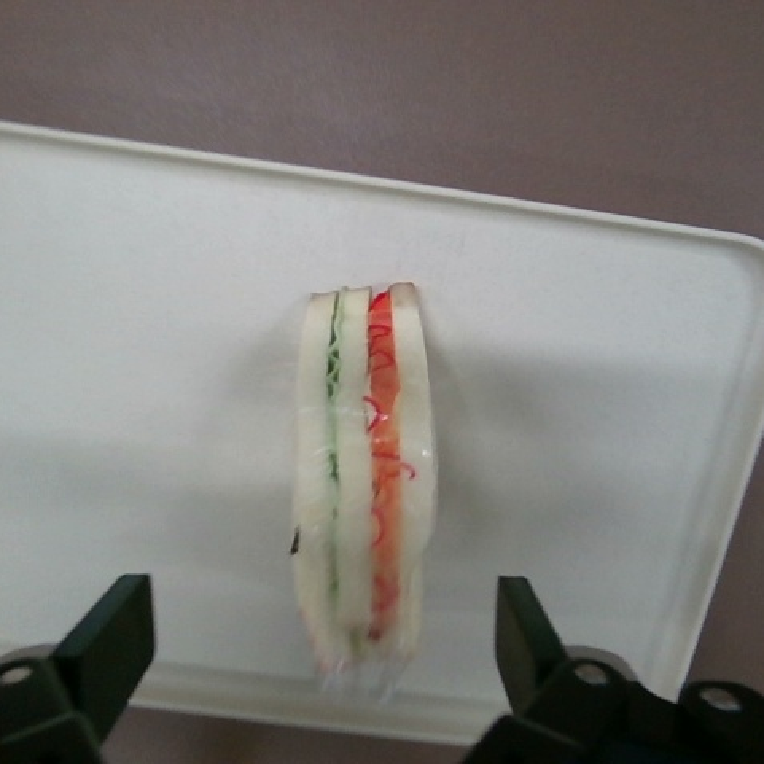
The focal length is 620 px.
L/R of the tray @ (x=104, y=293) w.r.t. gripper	Left.
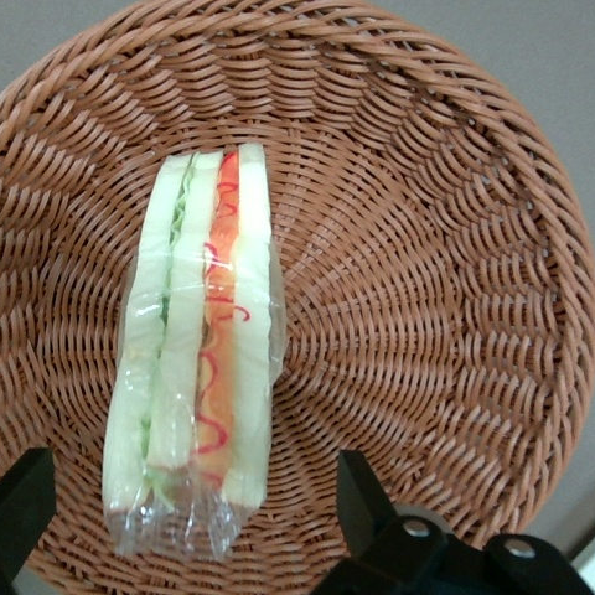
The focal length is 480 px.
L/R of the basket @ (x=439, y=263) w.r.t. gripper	Right.
